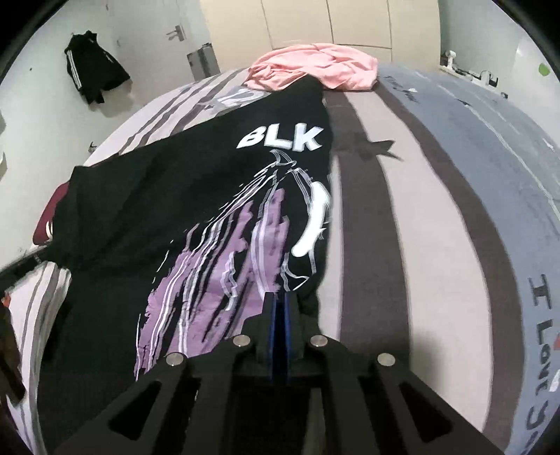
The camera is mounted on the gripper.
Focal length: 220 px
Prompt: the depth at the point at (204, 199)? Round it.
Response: about 17 cm

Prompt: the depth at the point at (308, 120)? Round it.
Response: about 20 cm

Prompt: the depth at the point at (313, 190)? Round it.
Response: about 15 cm

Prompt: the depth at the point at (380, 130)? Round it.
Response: about 22 cm

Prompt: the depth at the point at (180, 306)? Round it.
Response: about 12 cm

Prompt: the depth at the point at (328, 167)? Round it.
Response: about 17 cm

